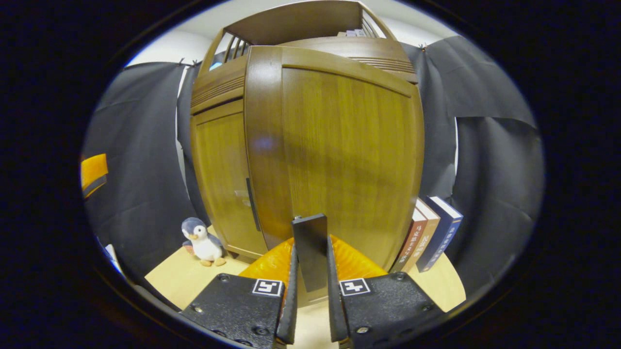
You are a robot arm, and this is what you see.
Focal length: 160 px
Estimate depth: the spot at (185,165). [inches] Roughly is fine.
29 in

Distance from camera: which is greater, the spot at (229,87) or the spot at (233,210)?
the spot at (233,210)

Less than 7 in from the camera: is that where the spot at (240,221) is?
no

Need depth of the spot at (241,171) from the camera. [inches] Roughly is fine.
12 in

